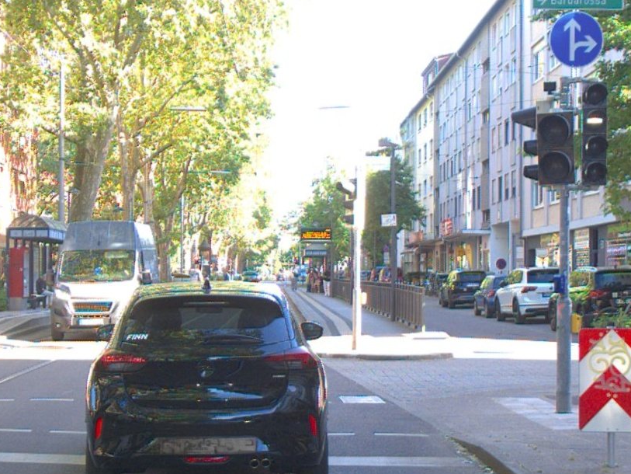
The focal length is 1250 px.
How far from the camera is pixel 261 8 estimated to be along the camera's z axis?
54.7m

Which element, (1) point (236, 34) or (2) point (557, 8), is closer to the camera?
(2) point (557, 8)

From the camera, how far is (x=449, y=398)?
15.3 meters

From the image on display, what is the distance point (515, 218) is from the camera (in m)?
66.0

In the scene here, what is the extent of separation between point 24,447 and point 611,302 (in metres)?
20.9

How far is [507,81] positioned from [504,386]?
5294 centimetres

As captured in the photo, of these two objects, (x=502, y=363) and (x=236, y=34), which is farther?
(x=236, y=34)

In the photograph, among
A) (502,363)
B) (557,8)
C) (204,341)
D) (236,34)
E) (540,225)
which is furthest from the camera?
(236,34)

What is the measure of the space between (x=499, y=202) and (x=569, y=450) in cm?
5961

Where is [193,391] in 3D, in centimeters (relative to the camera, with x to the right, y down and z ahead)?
(-79, 95, 803)

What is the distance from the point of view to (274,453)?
8001 millimetres

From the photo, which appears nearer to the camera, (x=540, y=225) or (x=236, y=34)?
(x=540, y=225)

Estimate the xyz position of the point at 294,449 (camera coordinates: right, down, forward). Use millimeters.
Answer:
(-139, 1314, 8118)

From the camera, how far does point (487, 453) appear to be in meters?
10.6

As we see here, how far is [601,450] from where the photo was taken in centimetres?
980

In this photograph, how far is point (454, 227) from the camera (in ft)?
256

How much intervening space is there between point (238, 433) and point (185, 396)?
416 millimetres

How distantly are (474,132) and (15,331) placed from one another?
5209 cm

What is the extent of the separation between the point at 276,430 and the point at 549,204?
163 ft

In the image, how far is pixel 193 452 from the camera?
313 inches

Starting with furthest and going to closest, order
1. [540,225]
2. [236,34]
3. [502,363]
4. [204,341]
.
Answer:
[236,34] → [540,225] → [502,363] → [204,341]

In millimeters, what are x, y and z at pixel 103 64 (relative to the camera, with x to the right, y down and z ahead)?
(-9367, -7274, 55250)

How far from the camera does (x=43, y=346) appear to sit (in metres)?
25.2
